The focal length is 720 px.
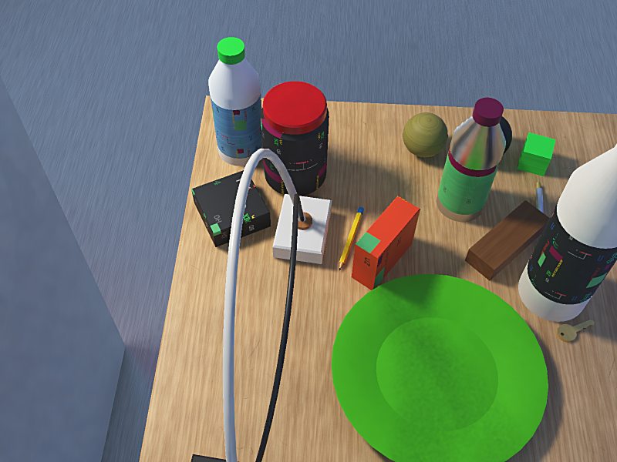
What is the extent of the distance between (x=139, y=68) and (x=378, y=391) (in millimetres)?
1744

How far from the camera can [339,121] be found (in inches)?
38.16

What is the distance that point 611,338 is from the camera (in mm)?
792

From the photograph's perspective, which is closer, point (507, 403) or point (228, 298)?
point (228, 298)

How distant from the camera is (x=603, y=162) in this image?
63.8 cm

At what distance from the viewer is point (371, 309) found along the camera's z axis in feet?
2.605

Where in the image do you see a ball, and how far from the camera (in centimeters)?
[425, 135], 89.1 centimeters

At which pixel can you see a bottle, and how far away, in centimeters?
[235,103], 83.1 centimeters

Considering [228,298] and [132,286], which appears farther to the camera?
[132,286]

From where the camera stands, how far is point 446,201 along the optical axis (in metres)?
0.861

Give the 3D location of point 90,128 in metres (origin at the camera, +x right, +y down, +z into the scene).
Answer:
(-0.633, -0.297, 2.103)

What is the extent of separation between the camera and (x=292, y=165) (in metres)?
0.840

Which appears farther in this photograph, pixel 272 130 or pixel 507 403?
pixel 272 130

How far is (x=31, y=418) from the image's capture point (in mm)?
1167

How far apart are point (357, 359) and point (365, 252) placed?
114 millimetres

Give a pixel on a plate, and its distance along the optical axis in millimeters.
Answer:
[439, 372], 764 millimeters

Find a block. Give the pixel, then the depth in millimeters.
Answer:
(507, 240), 834 millimeters

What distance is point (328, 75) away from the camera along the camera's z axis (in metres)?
2.238

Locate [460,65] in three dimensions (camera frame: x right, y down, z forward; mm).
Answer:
(477, -518, 2267)

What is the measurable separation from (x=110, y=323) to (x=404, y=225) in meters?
0.985

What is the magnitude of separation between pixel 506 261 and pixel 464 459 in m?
0.237
